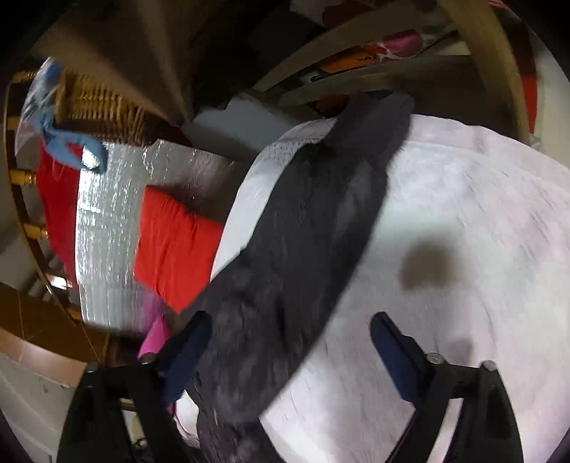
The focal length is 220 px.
Q1. Work out how far the white cover near (463, 249) is from the jacket near (314, 221).
Options: 111 mm | 209 mm | 59 mm | 31 mm
A1. 111 mm

Q2. From the camera, how far is the white cover near (463, 249)?
Options: 94 mm | 185 mm | 24 mm | 48 mm
A2. 94 mm

Q3. Give the 3D distance separating pixel (196, 194) and pixel (217, 396).
Options: 687 mm | 1500 mm | 315 mm
A3. 687 mm

Q4. Estimate the camera's range to the jacket near (314, 221).
Options: 170 mm | 270 mm
A4. 170 mm

Q5. From the camera, how far is pixel (196, 194)?
Options: 729 mm | 489 mm | 1085 mm | 329 mm
A5. 729 mm

Q6. In the actual world, pixel (356, 218) is how far from pixel (111, 167)?
Options: 809 mm | 1667 mm | 2393 mm | 1162 mm
A6. 809 mm

